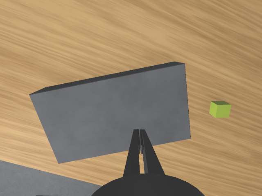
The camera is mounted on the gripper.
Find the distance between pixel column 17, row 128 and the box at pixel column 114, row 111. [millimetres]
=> 211
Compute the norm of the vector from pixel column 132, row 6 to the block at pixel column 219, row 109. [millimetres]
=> 238
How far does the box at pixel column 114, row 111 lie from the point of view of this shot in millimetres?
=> 235
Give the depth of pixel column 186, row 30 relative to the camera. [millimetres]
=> 250
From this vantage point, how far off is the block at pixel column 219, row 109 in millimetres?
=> 274
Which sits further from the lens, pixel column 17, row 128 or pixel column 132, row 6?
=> pixel column 17, row 128
